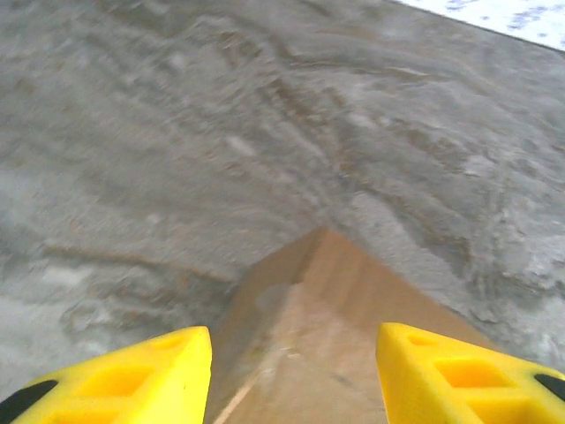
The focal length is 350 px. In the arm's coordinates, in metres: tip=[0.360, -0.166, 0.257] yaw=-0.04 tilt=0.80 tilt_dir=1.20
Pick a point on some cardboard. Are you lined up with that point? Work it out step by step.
Cardboard: at (295, 340)
Spot straight below the gripper: (206, 326)
Gap right in the image ≈ 0.025 m
Gap up in the image ≈ -0.004 m
Image right, in the arm's axes = (cos(yaw), sin(yaw)) = (cos(-0.04), sin(-0.04)) = (0.999, -0.040)
Image up, in the arm's axes = (-sin(yaw), cos(yaw)) = (0.040, 0.999)
Move = gap right * image right + gap up * image up = 0.025 * (0.999, -0.040) + (-0.004) * (0.040, 0.999) = (0.025, -0.005) m
Target = tip + move = (0.360, -0.166) + (0.025, -0.005) = (0.385, -0.171) m
Distance to move = sqrt(0.025^2 + (-0.005)^2) = 0.025 m
Lined up (within 0.02 m)? 0.025 >= 0.02, so no
